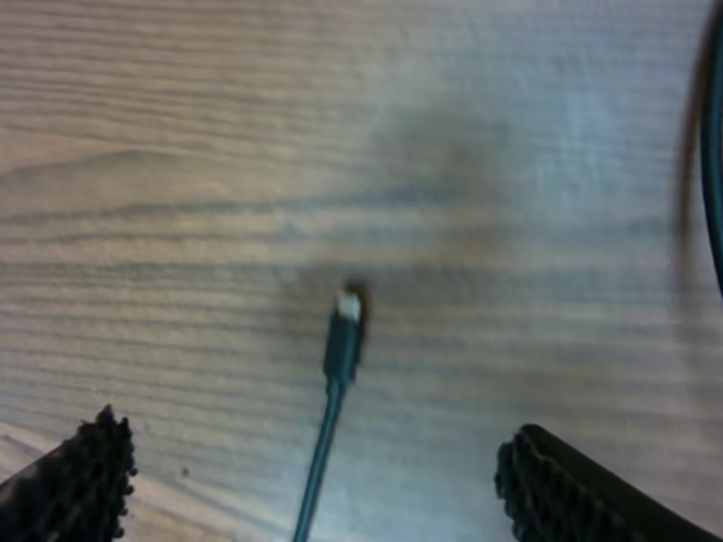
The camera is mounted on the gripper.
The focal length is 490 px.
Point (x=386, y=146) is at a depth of 0.151 m.
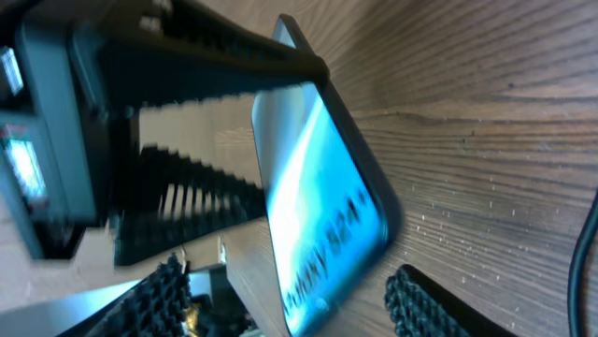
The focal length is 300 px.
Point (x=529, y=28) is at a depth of 0.155 m.
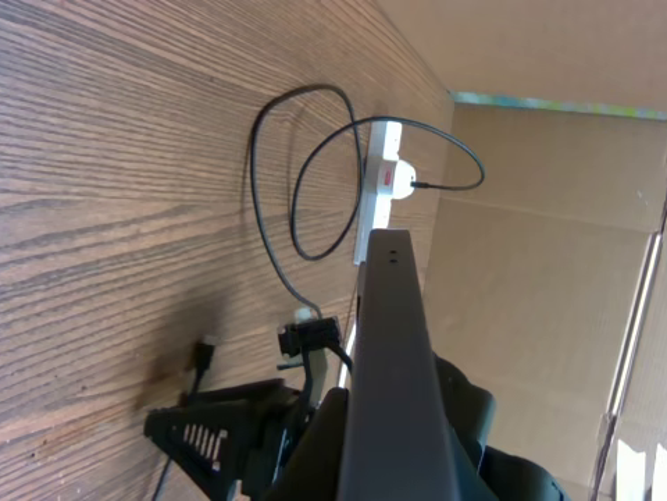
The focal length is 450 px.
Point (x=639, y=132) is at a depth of 0.832 m.
